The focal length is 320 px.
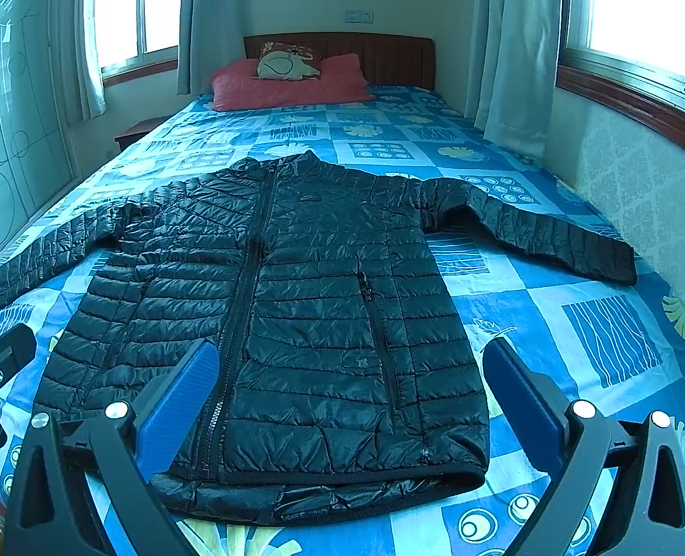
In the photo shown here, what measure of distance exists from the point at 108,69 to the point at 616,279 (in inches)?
111.85

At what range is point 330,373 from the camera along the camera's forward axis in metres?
0.283

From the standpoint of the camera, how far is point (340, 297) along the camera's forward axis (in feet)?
1.188

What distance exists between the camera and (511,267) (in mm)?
410

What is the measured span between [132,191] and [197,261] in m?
0.442

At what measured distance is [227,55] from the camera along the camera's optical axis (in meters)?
1.432

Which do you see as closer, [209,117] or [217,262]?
[217,262]

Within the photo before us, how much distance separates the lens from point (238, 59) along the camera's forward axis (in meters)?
1.465

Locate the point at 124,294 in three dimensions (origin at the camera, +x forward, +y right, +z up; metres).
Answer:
(0.347, -0.284, -0.026)

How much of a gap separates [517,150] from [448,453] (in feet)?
2.624

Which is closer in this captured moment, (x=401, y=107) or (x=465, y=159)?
(x=465, y=159)

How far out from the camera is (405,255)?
1.366 feet

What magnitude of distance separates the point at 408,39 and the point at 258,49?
89.1cm

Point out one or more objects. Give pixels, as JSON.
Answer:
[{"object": "wallpapered wall", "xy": [664, 208]}]

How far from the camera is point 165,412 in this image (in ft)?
0.240

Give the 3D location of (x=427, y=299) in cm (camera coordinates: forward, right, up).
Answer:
(35.4, 9.6, -2.5)

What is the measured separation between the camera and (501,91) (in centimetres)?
66.2

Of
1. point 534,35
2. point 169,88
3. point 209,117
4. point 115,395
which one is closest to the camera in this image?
point 115,395
